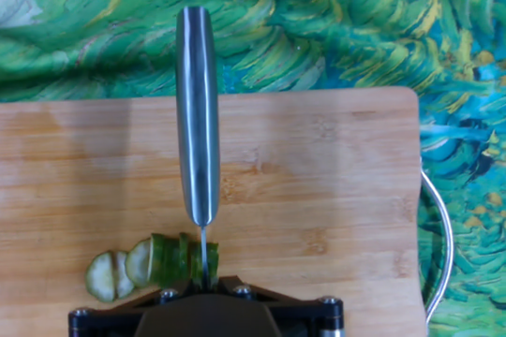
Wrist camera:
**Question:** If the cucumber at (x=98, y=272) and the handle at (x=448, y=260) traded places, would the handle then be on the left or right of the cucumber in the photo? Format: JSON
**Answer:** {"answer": "left"}

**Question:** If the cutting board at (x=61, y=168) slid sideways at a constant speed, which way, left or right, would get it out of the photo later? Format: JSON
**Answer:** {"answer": "right"}

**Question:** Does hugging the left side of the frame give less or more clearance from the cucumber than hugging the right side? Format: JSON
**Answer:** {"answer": "less"}

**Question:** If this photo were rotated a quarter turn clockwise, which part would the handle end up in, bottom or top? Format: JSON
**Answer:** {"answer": "bottom"}

